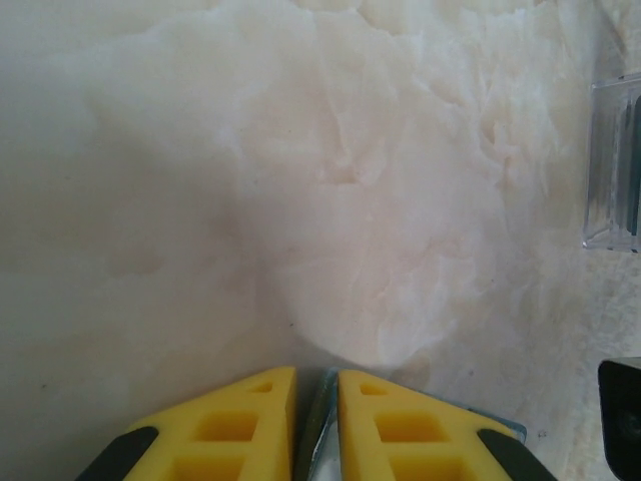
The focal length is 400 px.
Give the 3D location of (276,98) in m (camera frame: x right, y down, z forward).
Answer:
(-0.008, -0.033, 0.089)

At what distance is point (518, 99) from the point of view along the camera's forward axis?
0.174 meters

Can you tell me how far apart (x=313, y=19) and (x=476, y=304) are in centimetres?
12.4

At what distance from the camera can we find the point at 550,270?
0.220 metres

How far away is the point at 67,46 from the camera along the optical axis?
61 mm

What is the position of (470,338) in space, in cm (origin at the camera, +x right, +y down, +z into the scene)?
(6.4, 3.9, 16.1)

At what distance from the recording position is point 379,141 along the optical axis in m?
0.113

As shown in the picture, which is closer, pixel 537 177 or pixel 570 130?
pixel 537 177

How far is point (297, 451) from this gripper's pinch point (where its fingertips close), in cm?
2.0

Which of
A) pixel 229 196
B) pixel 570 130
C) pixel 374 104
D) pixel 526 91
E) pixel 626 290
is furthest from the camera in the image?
pixel 626 290

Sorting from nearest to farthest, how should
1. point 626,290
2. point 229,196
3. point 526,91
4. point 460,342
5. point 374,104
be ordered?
1. point 229,196
2. point 374,104
3. point 460,342
4. point 526,91
5. point 626,290

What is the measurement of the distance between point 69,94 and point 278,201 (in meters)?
0.045

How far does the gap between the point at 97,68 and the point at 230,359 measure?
61 mm

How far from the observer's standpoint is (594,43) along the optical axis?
0.242m

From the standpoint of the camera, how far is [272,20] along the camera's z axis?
0.283 feet

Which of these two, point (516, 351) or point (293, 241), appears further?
point (516, 351)

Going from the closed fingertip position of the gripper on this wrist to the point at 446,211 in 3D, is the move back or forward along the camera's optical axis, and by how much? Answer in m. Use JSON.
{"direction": "forward", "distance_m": 0.047}

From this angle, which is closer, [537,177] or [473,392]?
[473,392]

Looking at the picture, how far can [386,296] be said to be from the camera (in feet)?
0.397

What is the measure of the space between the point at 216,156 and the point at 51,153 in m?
0.029

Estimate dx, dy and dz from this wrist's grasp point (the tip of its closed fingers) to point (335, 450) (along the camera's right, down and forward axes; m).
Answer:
(0.005, 0.023, 0.014)

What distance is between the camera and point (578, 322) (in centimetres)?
26.5

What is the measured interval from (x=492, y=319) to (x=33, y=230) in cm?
17.0

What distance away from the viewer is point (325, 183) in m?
0.100

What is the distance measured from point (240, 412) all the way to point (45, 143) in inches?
2.17

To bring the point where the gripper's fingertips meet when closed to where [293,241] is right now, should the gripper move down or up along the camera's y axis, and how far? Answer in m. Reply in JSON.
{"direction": "up", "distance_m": 0.035}

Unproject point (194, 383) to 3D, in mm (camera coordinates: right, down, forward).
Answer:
(-24, 29, 80)
